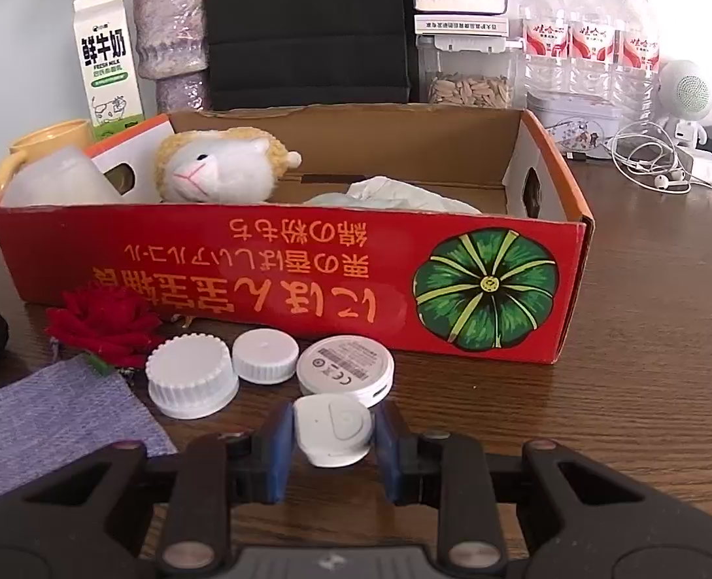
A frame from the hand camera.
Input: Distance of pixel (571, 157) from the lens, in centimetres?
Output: approximately 48.2cm
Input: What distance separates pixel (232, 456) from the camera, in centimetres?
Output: approximately 9.3cm
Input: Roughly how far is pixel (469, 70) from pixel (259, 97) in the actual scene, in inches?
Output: approximately 10.1in
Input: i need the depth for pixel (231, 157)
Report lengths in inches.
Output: approximately 10.5in
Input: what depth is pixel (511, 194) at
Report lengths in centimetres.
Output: approximately 34.7cm
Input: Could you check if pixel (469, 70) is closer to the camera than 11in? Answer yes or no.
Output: no
